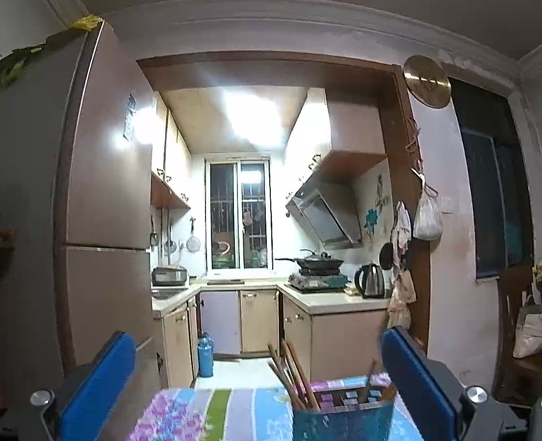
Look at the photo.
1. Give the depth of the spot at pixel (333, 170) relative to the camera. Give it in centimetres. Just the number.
208.6
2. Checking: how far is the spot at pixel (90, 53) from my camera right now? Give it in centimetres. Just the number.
67.0
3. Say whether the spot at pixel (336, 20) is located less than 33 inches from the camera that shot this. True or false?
false
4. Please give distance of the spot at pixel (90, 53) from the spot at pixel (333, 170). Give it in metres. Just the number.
1.717
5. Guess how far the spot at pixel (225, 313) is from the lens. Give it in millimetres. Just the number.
2895
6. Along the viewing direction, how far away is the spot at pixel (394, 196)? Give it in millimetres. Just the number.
1660
